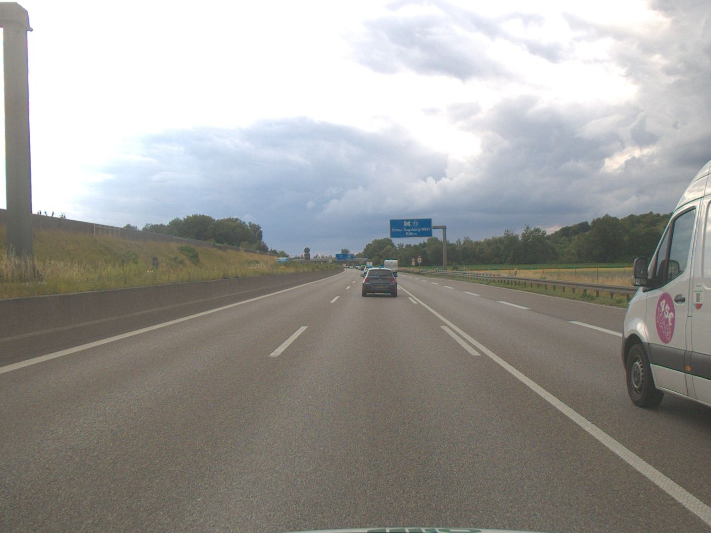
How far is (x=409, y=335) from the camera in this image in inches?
621

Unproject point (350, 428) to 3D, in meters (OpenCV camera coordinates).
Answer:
(-0.04, 1.47, 6.83)

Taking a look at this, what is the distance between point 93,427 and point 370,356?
5.93 metres

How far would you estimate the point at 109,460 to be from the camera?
5692 millimetres

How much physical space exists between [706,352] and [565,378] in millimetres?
3502

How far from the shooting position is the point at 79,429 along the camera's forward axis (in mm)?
6736

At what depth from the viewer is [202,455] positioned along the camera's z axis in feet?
19.2

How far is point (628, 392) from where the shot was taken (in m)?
8.72

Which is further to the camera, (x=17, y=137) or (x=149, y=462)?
(x=17, y=137)

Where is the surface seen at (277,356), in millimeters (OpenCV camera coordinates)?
(-1309, 1456, 12211)

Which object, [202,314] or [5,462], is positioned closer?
[5,462]

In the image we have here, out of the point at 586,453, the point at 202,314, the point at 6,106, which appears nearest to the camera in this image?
the point at 586,453

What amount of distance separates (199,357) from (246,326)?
19.7ft

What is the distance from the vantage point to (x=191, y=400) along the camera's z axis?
26.9 ft

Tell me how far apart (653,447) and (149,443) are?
430cm

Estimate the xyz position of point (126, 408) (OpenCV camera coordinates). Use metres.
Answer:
(-2.43, 1.45, 7.76)

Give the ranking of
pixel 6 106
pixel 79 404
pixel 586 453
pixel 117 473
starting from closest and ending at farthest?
pixel 117 473 → pixel 586 453 → pixel 79 404 → pixel 6 106

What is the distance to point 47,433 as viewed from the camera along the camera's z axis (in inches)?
264

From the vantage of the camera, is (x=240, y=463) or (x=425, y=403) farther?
(x=425, y=403)

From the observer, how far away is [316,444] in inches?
244

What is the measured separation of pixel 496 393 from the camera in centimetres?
863

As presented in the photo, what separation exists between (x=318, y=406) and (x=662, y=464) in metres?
3.64

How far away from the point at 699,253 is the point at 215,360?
25.3 ft
